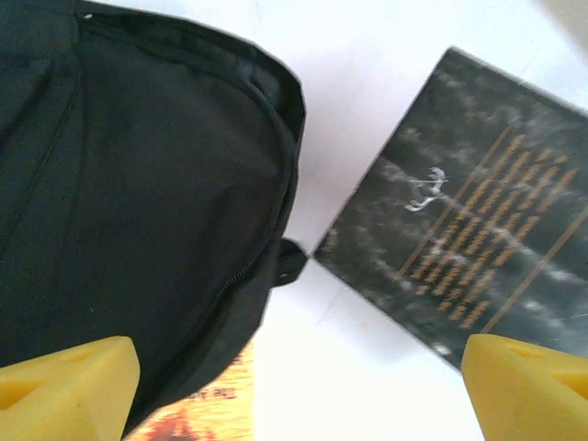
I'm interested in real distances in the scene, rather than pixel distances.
Can you measure point (299, 412) to point (294, 276)? -> 11.3 cm.
Is it the case that point (190, 249) lies farther from the camera than point (294, 276)? (Y/N) -> N.
Please report the distance between the lens and point (61, 238). -> 22.3 cm.
Distance from camera: which is greater, point (418, 368) or point (177, 205)? -> Point (418, 368).
Which is nearer to the camera, would you say: point (76, 413) or point (299, 412)? -> Point (76, 413).
How far is point (61, 238) to point (418, 368)? -> 30.3 cm.
